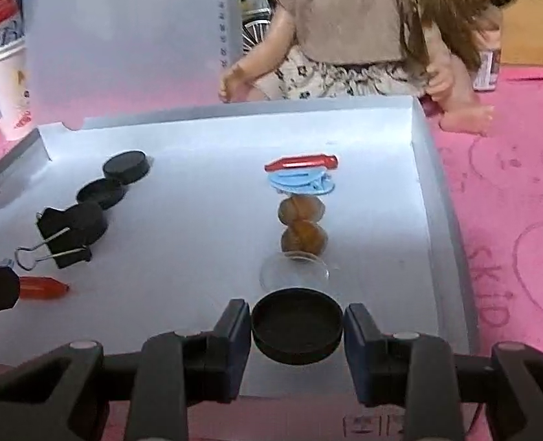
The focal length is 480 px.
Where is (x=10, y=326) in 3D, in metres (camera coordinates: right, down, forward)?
(-0.137, 0.057, 0.222)

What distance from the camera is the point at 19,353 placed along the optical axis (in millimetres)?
207

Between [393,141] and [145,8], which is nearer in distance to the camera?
[393,141]

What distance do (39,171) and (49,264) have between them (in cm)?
12.9

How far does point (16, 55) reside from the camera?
1.313ft

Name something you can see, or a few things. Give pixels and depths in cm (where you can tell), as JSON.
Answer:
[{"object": "clear round dish", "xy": [295, 271]}, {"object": "black round cap", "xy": [298, 326], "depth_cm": 15.5}, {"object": "red clip", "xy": [41, 288], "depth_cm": 23.2}]

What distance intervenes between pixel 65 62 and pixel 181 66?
0.12 metres

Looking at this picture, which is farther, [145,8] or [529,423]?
[145,8]

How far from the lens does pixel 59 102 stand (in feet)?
1.37

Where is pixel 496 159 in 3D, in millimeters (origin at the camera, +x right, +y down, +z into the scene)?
(148, -39, 292)

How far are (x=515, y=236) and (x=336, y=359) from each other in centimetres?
12.0

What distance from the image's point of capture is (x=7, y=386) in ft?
0.23

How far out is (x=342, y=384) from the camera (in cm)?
17.8

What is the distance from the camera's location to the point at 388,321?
19.8 centimetres

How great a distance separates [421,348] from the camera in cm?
9.0

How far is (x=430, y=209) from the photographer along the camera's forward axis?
0.789ft

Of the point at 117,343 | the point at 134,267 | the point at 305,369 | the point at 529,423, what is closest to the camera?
the point at 529,423

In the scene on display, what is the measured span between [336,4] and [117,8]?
19.6cm
